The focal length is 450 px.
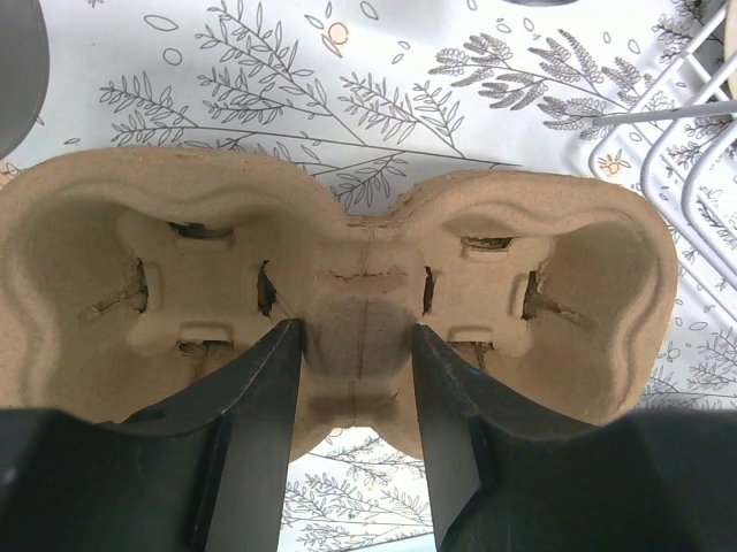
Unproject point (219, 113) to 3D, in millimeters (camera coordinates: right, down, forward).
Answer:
(-55, -65, 175)

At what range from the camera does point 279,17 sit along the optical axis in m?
0.166

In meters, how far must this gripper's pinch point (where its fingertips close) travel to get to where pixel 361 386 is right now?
0.018

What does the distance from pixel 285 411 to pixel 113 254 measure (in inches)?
3.79

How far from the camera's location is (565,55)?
18.3 centimetres

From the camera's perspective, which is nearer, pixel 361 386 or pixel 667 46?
pixel 361 386

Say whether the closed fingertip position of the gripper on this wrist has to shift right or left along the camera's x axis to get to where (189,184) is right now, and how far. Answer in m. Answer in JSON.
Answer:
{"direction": "left", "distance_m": 0.047}

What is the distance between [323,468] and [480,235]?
0.154 meters

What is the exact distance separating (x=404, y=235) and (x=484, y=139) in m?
0.080

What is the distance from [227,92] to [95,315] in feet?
0.313

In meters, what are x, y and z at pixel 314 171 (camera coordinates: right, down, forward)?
(-0.019, -0.045, 0.188)

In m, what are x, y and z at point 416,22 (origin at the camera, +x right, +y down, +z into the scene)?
(0.022, -0.099, 0.173)

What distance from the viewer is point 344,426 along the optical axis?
15.8cm

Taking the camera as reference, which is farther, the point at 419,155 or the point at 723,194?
the point at 723,194

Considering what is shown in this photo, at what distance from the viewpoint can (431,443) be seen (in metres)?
0.102

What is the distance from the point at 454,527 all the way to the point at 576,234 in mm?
130

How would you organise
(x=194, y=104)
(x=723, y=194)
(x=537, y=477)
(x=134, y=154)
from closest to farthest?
(x=537, y=477) → (x=134, y=154) → (x=194, y=104) → (x=723, y=194)

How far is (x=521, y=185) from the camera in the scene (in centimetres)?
13.9

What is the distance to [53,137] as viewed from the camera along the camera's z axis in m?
0.171

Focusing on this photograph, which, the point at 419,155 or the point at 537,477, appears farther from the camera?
the point at 419,155

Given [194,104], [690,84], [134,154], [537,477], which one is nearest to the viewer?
[537,477]

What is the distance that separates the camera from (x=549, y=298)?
0.630 ft

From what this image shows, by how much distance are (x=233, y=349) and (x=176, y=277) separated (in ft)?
0.120

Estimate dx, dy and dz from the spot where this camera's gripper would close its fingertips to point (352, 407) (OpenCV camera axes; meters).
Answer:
(-0.001, 0.026, 0.006)

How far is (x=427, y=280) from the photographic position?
7.31 inches

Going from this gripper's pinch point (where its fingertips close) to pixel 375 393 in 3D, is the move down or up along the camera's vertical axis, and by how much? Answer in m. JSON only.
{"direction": "down", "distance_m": 0.021}

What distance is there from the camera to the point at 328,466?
0.244 metres
